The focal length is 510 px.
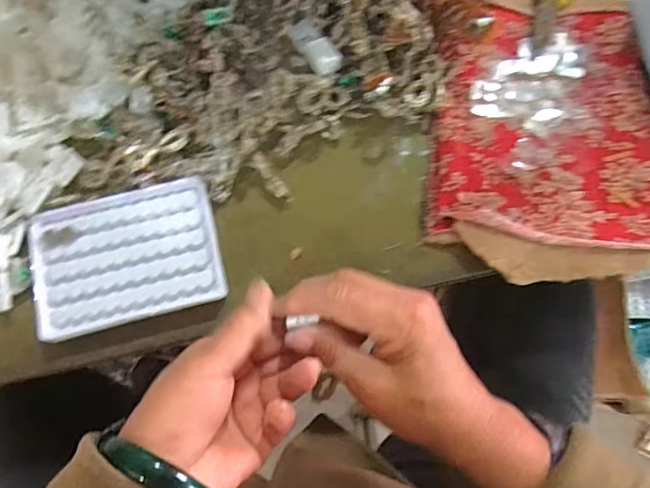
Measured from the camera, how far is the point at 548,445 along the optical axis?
279 mm

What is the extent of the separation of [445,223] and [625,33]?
0.21 metres

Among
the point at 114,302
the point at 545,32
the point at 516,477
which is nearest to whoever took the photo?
the point at 516,477

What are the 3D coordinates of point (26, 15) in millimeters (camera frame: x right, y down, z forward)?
(-234, -179, 399)

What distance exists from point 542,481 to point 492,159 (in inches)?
8.70

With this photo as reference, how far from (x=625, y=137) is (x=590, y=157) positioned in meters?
0.03

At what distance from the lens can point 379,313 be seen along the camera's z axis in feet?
0.89

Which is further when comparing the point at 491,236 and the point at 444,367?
the point at 491,236

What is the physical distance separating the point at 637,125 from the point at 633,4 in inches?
4.11

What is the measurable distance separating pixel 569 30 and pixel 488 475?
33.5cm

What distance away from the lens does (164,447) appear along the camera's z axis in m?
0.25

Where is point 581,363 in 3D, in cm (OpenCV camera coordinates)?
(21.3, 10.0, 42.0)

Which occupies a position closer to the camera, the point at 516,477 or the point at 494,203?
the point at 516,477

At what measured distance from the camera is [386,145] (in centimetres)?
39.7

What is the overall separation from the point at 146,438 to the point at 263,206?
0.634 feet

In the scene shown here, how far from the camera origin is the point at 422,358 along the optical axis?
0.27 metres

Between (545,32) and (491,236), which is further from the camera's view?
(545,32)

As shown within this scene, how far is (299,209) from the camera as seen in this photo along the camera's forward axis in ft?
1.28

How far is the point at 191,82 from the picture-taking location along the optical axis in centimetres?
39.6

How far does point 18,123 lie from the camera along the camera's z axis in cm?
38.5

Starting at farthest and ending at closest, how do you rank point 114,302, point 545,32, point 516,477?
1. point 545,32
2. point 114,302
3. point 516,477

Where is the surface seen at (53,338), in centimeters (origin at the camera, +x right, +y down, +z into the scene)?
(-19.0, 6.6, 35.4)

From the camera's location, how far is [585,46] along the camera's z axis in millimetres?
396
